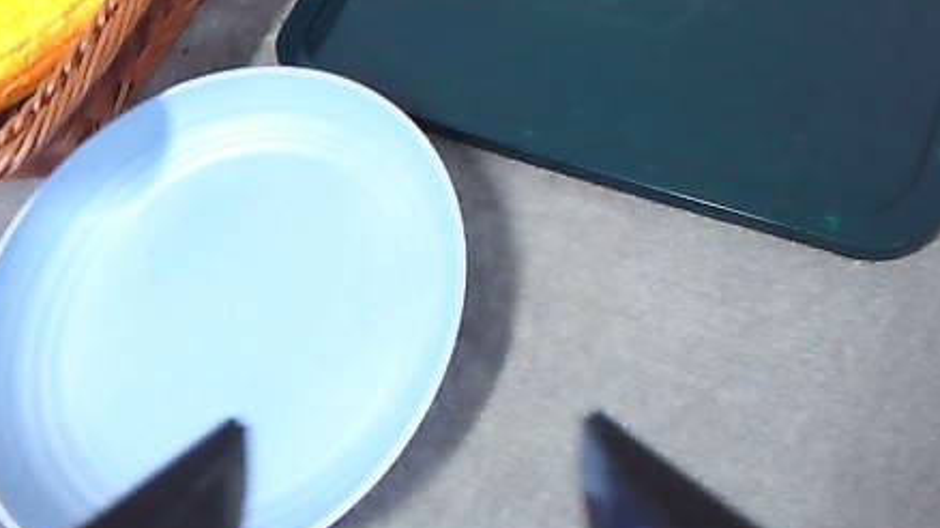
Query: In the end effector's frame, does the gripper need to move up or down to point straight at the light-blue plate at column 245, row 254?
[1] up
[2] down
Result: 2
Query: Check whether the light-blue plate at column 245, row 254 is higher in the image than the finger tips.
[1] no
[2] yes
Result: 2
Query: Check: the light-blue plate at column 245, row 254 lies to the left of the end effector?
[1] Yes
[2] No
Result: 1
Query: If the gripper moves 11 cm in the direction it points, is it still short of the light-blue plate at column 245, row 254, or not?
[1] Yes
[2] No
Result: 1
